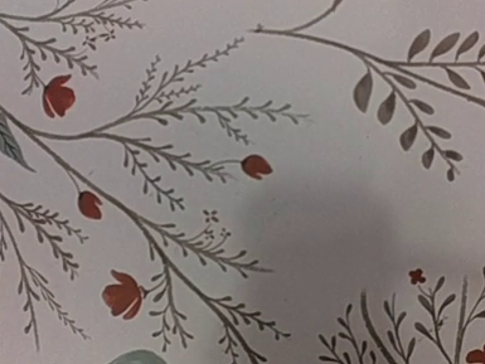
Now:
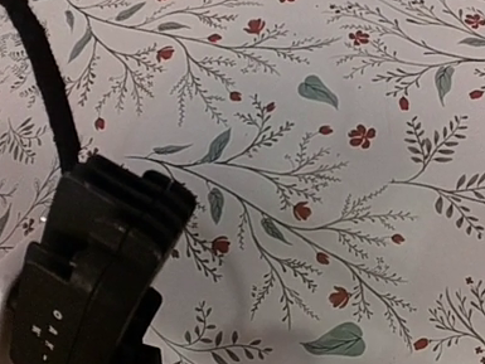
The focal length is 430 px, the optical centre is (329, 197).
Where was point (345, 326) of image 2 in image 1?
[139, 359]
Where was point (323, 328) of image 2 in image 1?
[96, 356]
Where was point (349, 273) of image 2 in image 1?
[143, 244]
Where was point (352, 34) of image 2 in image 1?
out of view
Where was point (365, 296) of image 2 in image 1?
[177, 298]
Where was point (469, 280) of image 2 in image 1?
[417, 275]
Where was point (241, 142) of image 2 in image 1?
out of view
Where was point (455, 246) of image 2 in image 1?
[393, 193]
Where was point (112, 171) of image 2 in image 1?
moved
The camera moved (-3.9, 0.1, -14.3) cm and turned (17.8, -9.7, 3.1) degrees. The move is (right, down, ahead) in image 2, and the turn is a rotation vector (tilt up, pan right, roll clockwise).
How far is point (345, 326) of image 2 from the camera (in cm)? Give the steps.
Same point in image 1: (139, 359)
Lens distortion: too large to triangulate
Depth by eye ≈ 22.9 cm
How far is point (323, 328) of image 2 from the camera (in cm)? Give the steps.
Same point in image 1: (96, 356)
Lens distortion: too large to triangulate
Depth by eye ≈ 23.0 cm
